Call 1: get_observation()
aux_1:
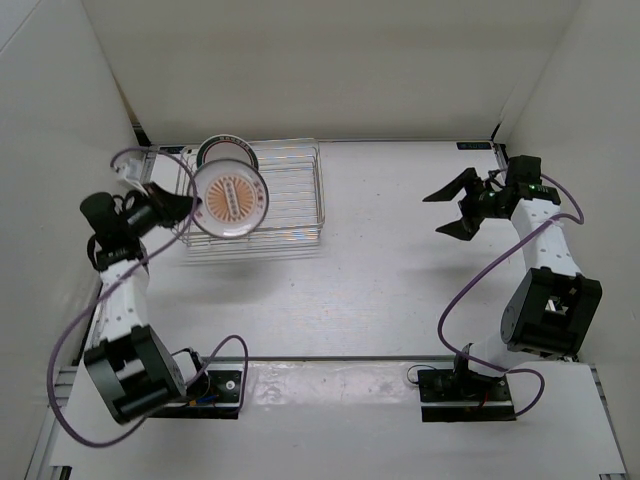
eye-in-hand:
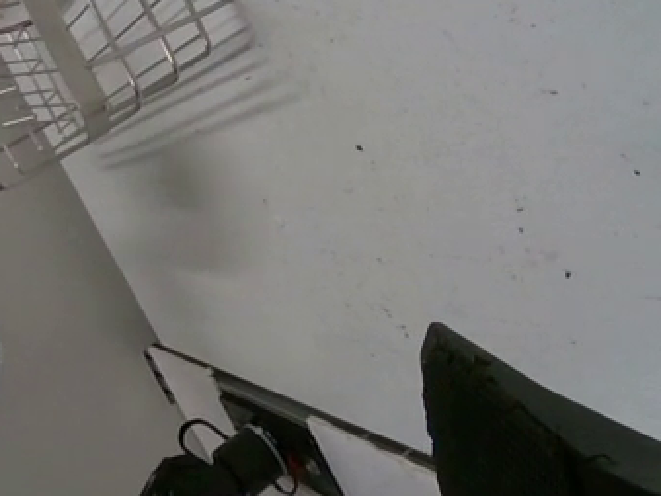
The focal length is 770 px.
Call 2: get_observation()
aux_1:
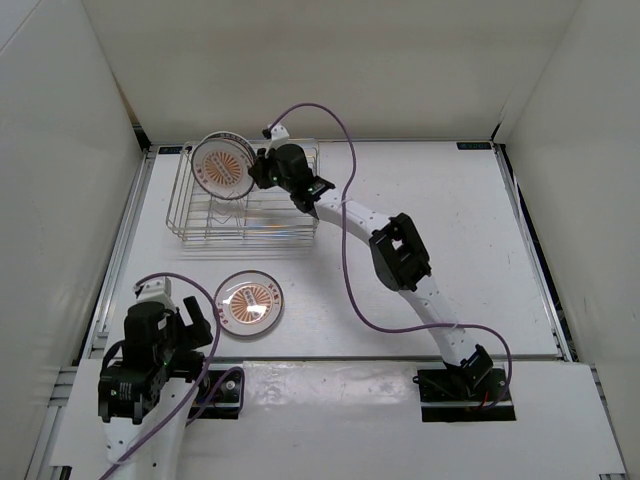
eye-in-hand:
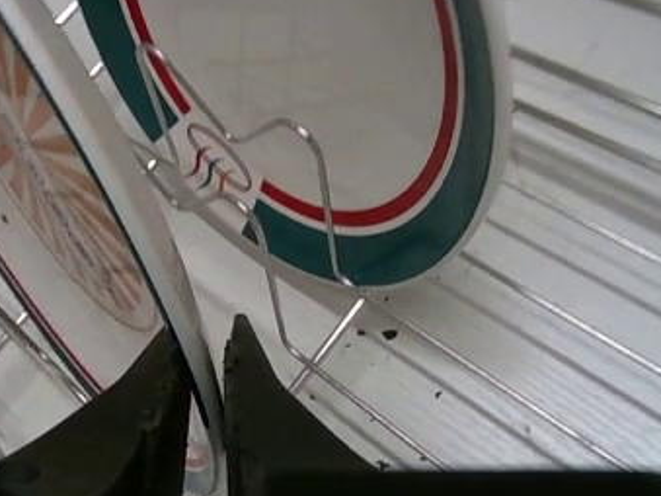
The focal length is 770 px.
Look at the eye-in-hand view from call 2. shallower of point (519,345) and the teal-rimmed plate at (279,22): The teal-rimmed plate at (279,22).
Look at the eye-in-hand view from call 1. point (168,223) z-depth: 70.4 cm.
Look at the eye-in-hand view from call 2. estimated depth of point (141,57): 25.7 cm.
